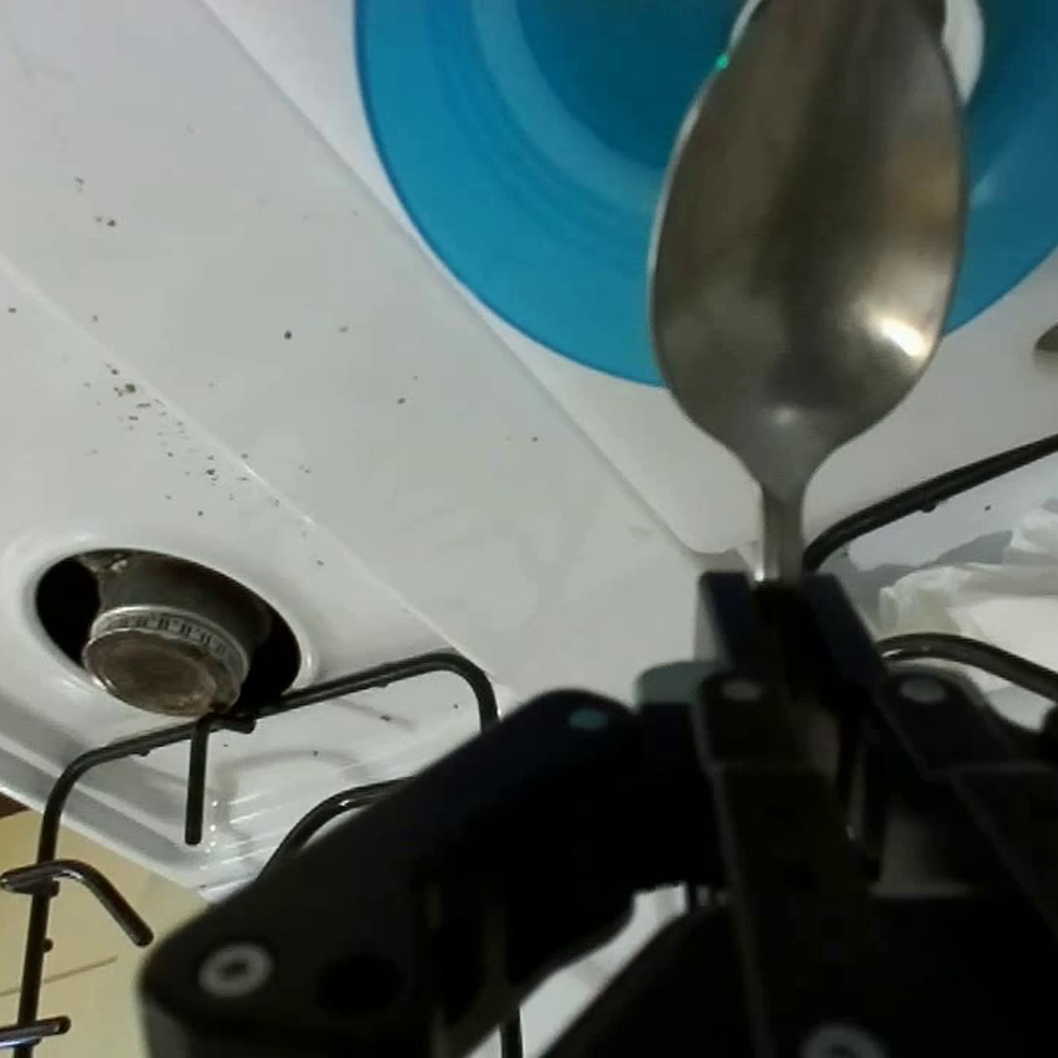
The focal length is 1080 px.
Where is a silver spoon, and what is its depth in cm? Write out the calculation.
Location: (813, 210)
Endpoints: (652, 245), (943, 312)
Size in pixels = sqrt((943 - 652)**2 + (312 - 245)**2) = 299 px
Physical size ~ 4.3 cm
Distance = focal length * physical size / size in pixels = 1080 * 4.3 / 299 = 15.5 cm
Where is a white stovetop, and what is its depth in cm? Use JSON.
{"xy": [41, 218], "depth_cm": 26.0}
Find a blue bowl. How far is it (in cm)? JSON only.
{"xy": [532, 93], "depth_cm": 21.1}
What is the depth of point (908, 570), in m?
0.351
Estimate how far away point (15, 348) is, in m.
0.324
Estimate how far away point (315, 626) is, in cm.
41.2
